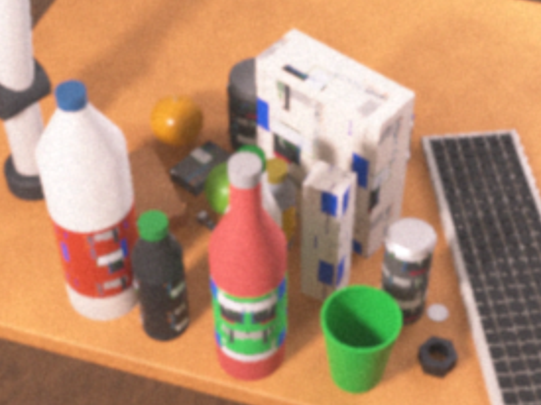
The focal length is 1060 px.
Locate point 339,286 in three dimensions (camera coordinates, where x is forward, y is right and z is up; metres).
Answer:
(1.206, 0.078, -0.095)

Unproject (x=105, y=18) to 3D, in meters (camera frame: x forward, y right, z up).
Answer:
(1.571, -0.245, 0.273)

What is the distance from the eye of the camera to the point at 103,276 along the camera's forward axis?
1.155 meters

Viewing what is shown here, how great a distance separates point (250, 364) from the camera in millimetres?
1134

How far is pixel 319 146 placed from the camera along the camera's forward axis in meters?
1.192

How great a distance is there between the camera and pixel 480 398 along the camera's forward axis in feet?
3.743

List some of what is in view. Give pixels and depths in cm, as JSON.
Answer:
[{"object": "cup", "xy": [362, 329], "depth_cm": 115.7}, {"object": "box", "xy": [327, 231], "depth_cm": 113.1}, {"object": "bottle", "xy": [160, 280], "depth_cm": 111.0}]

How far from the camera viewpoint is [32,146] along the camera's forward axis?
1.280 m

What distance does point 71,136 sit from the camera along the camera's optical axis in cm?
102.4

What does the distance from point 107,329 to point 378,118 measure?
0.388 m

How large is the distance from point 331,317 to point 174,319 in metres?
0.175

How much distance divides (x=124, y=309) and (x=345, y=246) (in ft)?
0.852

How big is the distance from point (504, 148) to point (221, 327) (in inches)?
18.97

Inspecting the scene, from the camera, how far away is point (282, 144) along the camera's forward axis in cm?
124.0

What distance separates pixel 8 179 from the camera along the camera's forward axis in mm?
1314
